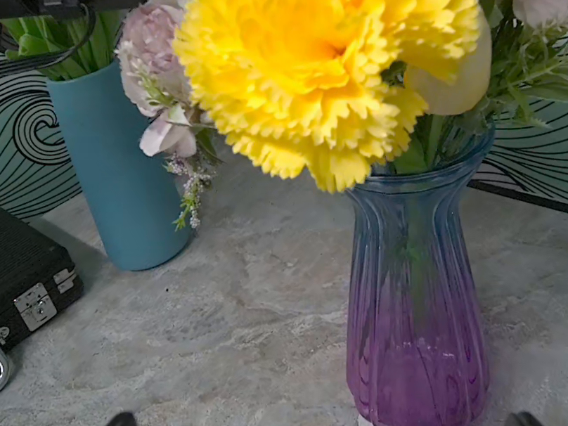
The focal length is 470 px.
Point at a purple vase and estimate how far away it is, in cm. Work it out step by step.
Location: (416, 344)
Opposite edges: (350, 286), (474, 288)
Size in pixels = sqrt((474 - 350)^2 + (288 - 286)^2) = 124 px
Real size: about 8.0 cm
Depth = focal length * real size / size in pixels = 470 * 8.0 / 124 = 30.3 cm
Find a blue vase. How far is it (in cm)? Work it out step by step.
Location: (130, 191)
Opposite edges: (85, 75), (158, 264)
Size in pixels = sqrt((158 - 85)^2 + (264 - 75)^2) = 203 px
Real size: about 21.3 cm
Depth = focal length * real size / size in pixels = 470 * 21.3 / 203 = 49.3 cm
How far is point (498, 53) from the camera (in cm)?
21.0
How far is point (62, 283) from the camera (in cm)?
49.6
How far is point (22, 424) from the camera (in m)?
0.41
